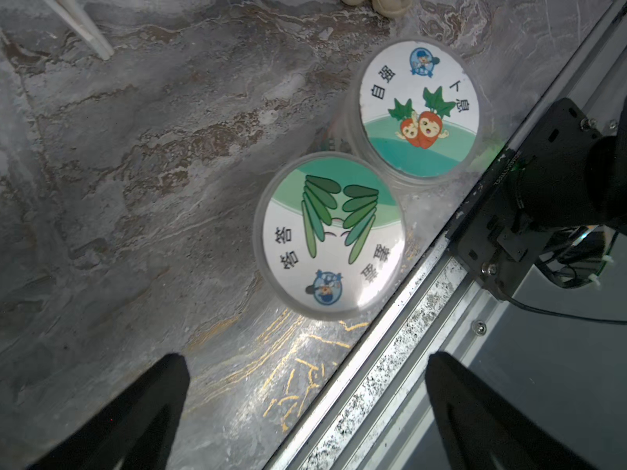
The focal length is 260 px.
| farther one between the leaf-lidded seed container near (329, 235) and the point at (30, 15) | point at (30, 15) |
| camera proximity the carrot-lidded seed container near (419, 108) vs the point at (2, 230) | carrot-lidded seed container near (419, 108) |
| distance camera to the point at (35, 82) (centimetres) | 18 |
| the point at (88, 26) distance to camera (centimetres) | 17 |
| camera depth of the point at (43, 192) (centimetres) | 19 |
